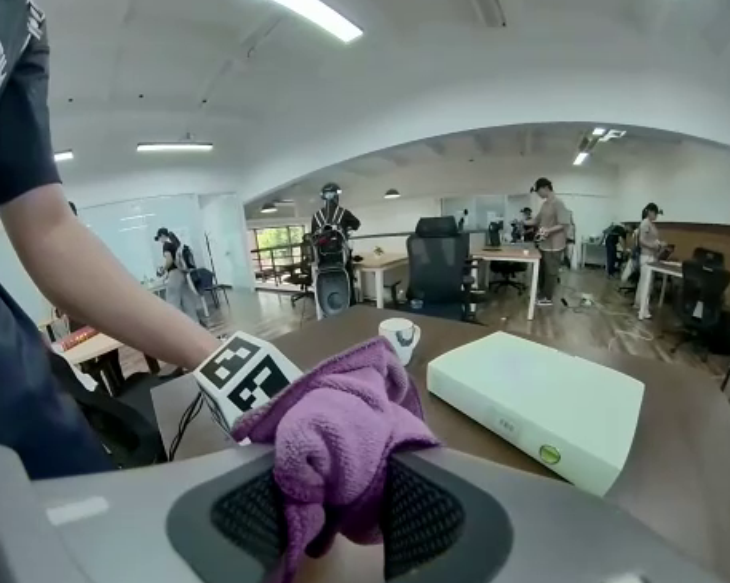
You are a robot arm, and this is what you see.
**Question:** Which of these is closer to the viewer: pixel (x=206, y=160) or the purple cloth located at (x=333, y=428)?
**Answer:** the purple cloth located at (x=333, y=428)

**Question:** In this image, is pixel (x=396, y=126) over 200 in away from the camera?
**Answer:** no

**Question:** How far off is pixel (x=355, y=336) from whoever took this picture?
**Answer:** around 0.725 m

